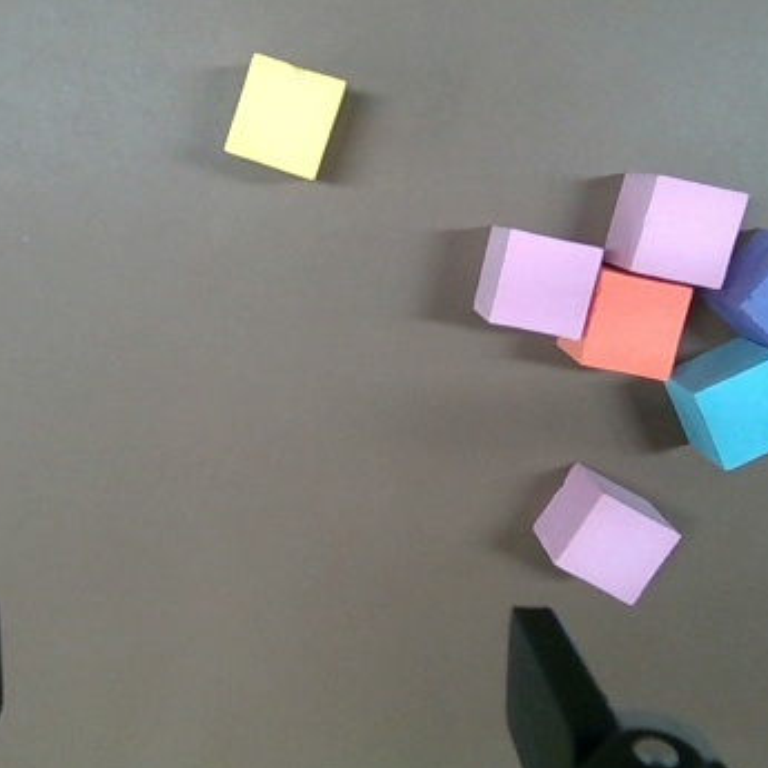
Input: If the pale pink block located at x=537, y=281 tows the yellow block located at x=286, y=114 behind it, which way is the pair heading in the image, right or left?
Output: right
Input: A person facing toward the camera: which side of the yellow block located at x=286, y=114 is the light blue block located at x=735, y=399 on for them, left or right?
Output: left
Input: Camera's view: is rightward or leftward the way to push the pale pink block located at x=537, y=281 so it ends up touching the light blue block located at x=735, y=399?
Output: rightward
